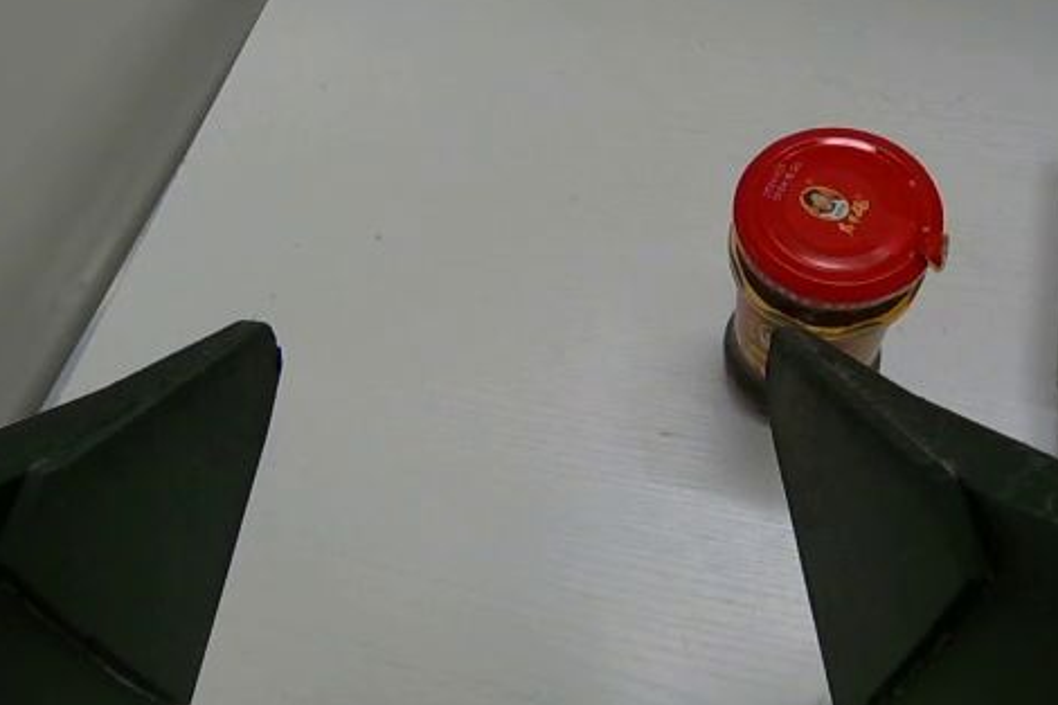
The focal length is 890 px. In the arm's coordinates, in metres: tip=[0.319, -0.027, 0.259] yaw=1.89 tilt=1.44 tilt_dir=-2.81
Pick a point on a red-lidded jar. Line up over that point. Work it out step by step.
Red-lidded jar: at (838, 235)
Spot straight below the gripper: (601, 606)
Gap right in the image ≈ 0.084 m
Gap up in the image ≈ 0.086 m
Image right, in the arm's axes = (cos(yaw), sin(yaw)) = (cos(1.89), sin(1.89)) = (-0.314, 0.949)
Image up, in the arm's axes = (-sin(yaw), cos(yaw)) = (-0.949, -0.314)
Move = gap right × image right + gap up × image up = 0.084 × (-0.314, 0.949) + 0.086 × (-0.949, -0.314) = (-0.108, 0.053) m
New position = tip + move = (0.319, -0.027) + (-0.108, 0.053) = (0.211, 0.026) m
Length of the move = √((-0.108)² + 0.053²) = 0.120 m
Lined up to begin with (within 0.02 m)? 0.120 ≥ 0.02, so no
